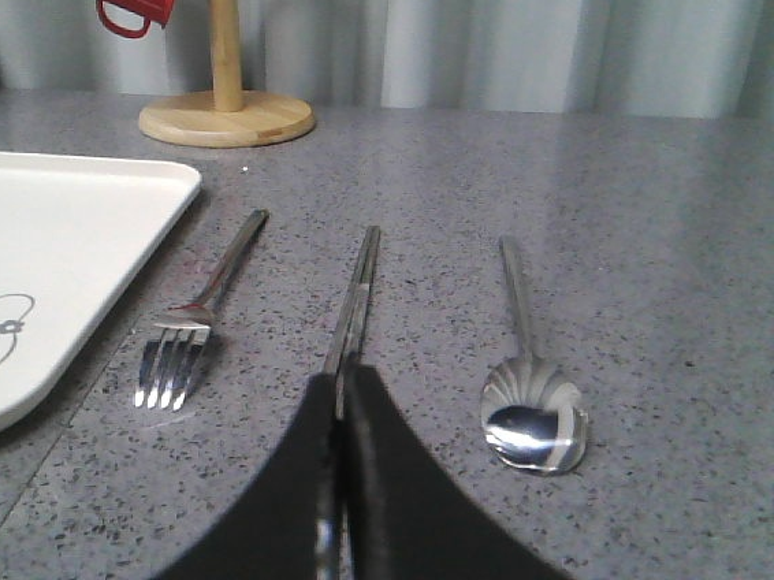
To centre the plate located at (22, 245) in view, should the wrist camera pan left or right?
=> Left
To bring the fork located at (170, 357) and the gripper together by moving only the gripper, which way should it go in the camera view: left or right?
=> Left
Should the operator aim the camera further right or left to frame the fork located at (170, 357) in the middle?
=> Left
